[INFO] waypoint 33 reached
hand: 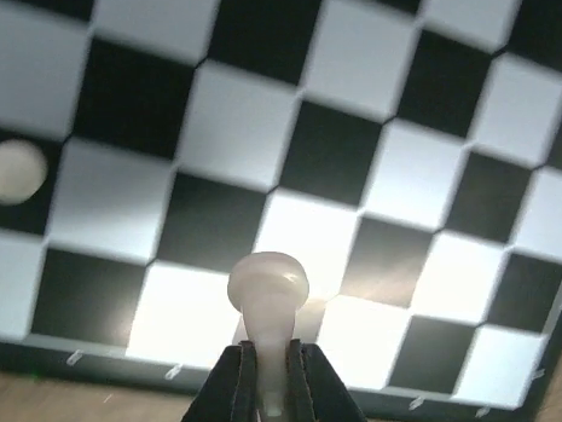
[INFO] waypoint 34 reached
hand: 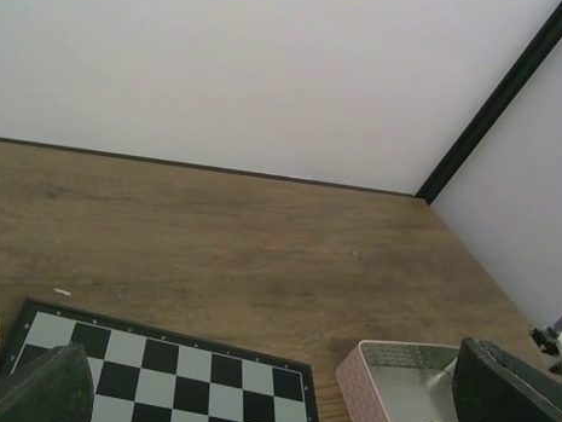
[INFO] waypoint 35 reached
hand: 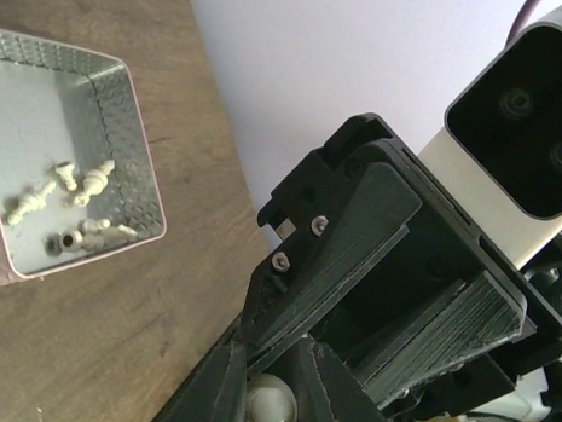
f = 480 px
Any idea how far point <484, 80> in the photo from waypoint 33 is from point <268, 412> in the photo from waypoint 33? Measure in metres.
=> ~0.130m
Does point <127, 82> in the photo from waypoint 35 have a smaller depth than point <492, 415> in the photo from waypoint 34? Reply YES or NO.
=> NO
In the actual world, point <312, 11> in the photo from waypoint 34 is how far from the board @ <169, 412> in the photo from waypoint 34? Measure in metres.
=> ~0.536m
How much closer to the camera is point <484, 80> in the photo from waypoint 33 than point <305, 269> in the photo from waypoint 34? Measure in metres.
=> 0.484m
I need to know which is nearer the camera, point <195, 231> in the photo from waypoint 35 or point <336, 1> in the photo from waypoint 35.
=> Point <195, 231> in the photo from waypoint 35
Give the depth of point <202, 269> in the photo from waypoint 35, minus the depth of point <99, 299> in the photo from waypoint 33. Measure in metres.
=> 0.434m
